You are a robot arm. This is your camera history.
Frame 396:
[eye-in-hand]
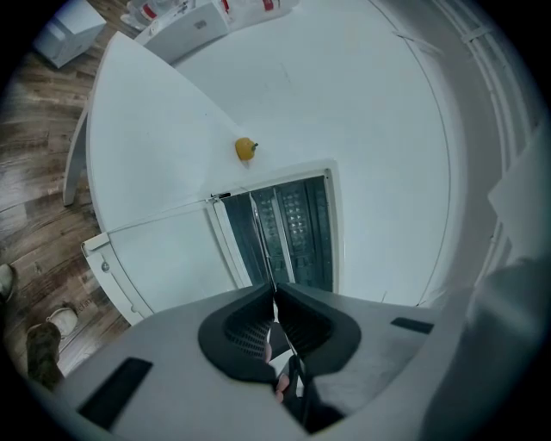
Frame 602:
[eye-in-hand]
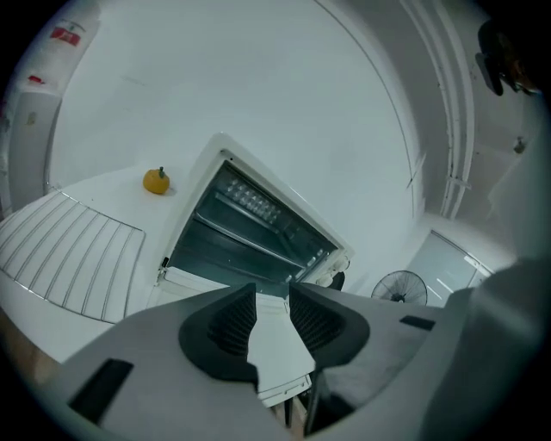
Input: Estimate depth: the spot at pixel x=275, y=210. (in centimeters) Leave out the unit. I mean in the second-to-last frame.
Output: 30.5
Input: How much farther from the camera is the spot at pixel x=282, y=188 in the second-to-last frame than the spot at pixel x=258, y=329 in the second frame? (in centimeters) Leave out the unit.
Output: 23.5
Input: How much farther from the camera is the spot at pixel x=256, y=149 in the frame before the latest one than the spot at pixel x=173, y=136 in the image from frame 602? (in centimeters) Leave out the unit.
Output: 20.8
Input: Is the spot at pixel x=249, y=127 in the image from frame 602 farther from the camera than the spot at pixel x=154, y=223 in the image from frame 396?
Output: yes
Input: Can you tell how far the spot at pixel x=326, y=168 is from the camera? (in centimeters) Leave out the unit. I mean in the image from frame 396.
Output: 21.2
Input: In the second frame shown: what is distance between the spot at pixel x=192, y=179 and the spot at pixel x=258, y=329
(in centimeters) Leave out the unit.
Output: 31.6
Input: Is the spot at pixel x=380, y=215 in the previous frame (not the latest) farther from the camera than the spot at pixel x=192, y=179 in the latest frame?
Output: yes
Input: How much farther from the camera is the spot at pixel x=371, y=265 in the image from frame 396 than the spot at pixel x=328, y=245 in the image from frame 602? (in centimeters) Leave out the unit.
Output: 38.0
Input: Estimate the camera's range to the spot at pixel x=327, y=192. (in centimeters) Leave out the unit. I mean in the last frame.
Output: 72.0
